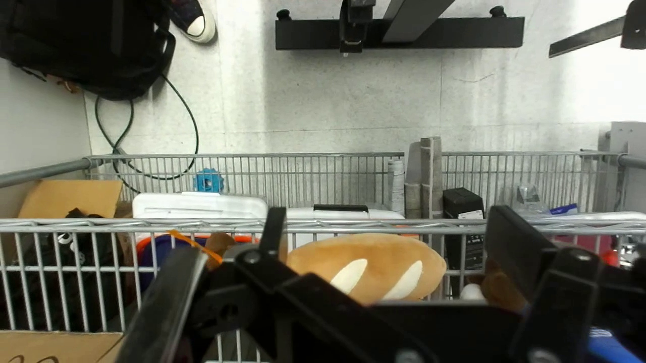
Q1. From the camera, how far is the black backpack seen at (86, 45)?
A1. 77.1 cm

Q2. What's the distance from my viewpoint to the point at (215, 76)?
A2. 103.3 cm

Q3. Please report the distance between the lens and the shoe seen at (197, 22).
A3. 95.6 cm

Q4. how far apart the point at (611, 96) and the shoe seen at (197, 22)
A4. 112.4 cm

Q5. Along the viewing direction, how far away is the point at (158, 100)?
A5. 104.9 cm

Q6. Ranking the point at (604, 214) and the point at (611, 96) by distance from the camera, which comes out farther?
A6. The point at (611, 96)

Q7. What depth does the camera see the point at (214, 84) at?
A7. 103.7 cm

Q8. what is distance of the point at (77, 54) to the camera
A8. 75.9 cm

